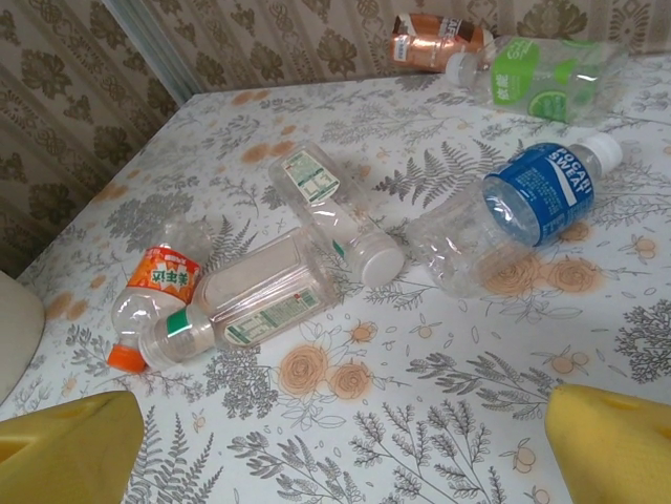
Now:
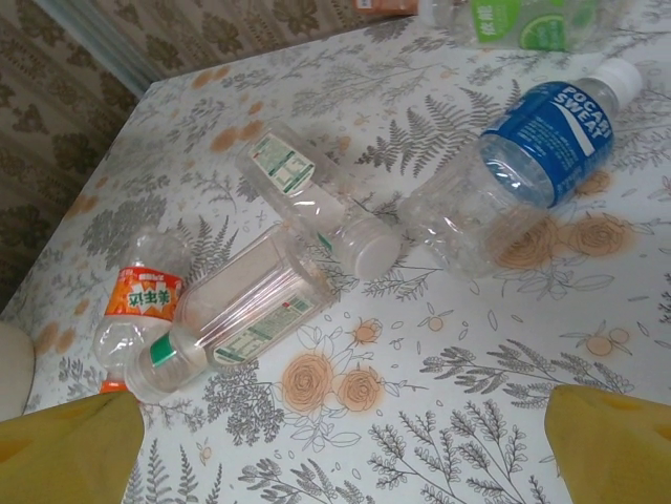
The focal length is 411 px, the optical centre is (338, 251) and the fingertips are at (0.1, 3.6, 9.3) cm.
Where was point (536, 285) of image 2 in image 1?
[516, 310]
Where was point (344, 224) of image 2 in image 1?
[358, 235]
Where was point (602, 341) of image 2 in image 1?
[565, 362]
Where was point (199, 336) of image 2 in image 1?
[214, 313]
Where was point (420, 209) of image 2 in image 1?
[427, 229]
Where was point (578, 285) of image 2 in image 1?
[551, 313]
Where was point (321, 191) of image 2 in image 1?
[339, 208]
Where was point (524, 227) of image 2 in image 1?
[511, 258]
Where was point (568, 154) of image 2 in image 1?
[554, 202]
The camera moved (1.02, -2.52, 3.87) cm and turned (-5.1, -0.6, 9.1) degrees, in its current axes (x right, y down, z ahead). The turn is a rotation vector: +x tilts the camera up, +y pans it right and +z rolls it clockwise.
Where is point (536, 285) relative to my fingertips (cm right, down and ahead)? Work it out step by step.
In image 1: (516, 310)
Lens distortion: small
Without the rotation = (516, 310) rotated by (5.1, 0.6, -9.1) degrees = (524, 244)
Shift in y = 244 - 285 = -41 px
Pixels from centre = 244 - 251 = -7 px
Depth = (focal length * move down - pixels from centre * move ahead) / shift = (411 * (-2.52) - (-7) * 3.87) / (-41) = (-1035.72 - (-27.09)) / (-41) = -1008.63 / (-41) = 24.6 cm
Right of the camera = (x - centre x) * depth / focal length = (536 - 338) * 24.6 / 411 = 11.9 cm
Down from the camera = (y - centre y) * depth / focal length = (285 - 251) * 24.6 / 411 = 2.0 cm
From the fingertips = (right, down, depth) - fingertips = (11.9, 2.0, 24.6) - (0.1, 3.6, 9.3) = (11.8, -1.6, 15.3) cm
Between the fingers? no
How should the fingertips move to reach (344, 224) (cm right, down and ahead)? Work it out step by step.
In image 1: (358, 235)
Lens distortion: small
Without the rotation = (358, 235) rotated by (5.1, 0.6, -9.1) degrees = (357, 195)
Shift in y = 195 - 224 = -29 px
Pixels from centre = 195 - 251 = -56 px
Depth = (focal length * move down - pixels from centre * move ahead) / shift = (411 * (-2.52) - (-56) * 3.87) / (-29) = (-1035.72 - (-216.72)) / (-29) = -819 / (-29) = 28.2 cm
Right of the camera = (x - centre x) * depth / focal length = (344 - 338) * 28.2 / 411 = 0.4 cm
Down from the camera = (y - centre y) * depth / focal length = (224 - 251) * 28.2 / 411 = -1.9 cm
From the fingertips = (right, down, depth) - fingertips = (0.4, -1.9, 28.2) - (0.1, 3.6, 9.3) = (0.3, -5.5, 18.9) cm
Between the fingers? no
